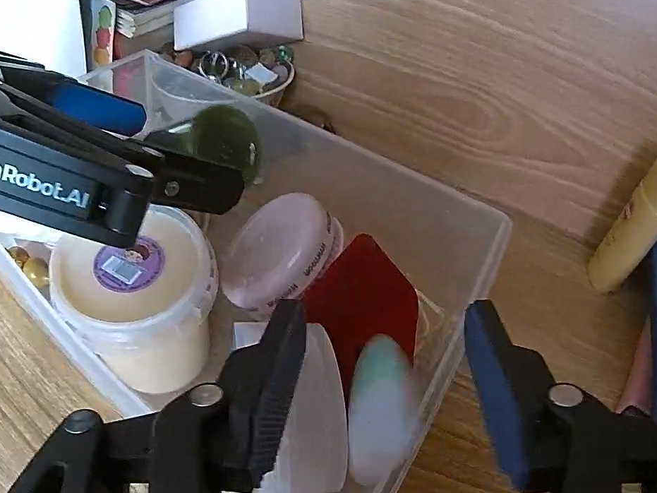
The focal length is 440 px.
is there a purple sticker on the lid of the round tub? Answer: yes, there's a round purple sticker on its lid.
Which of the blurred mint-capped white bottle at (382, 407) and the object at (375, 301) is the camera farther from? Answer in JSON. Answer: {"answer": "object at (375, 301)"}
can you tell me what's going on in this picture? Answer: a robot gripper is hovering over a clear plastic bin on a wooden surface, with a cream tub, a round pink container, something red and a few other items inside.
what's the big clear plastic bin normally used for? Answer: storing and organizing small items
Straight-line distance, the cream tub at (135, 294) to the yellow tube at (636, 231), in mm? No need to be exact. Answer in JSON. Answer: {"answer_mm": 273}
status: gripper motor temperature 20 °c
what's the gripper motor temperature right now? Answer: the gripper motor is at 20 °c.
